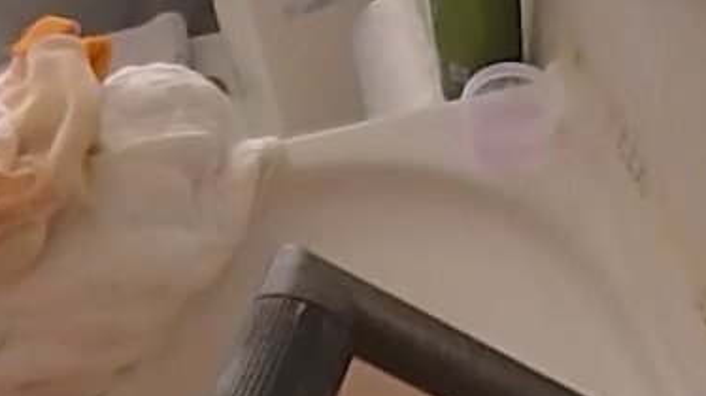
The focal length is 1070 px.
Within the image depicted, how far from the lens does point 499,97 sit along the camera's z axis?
0.647m

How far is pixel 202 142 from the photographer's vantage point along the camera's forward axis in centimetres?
61.3

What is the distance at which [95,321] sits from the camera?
53.5 centimetres

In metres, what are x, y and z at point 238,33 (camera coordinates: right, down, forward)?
(-0.108, -0.159, 1.031)

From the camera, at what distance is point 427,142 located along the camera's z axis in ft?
2.150

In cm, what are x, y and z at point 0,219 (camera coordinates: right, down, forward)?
(-15.5, 0.8, 49.6)

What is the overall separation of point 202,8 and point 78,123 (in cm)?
95.8

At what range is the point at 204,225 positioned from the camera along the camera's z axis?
23.92 inches

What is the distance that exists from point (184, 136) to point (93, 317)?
4.73 inches

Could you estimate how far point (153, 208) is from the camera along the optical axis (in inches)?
22.37

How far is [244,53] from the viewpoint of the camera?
105.4 centimetres

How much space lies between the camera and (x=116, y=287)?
54.3cm

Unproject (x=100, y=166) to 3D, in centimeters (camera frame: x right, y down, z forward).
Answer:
(-12.2, -1.6, 54.1)

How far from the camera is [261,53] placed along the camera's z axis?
105.0 centimetres

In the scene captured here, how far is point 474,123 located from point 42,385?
0.920 feet

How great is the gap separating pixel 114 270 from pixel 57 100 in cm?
9.0
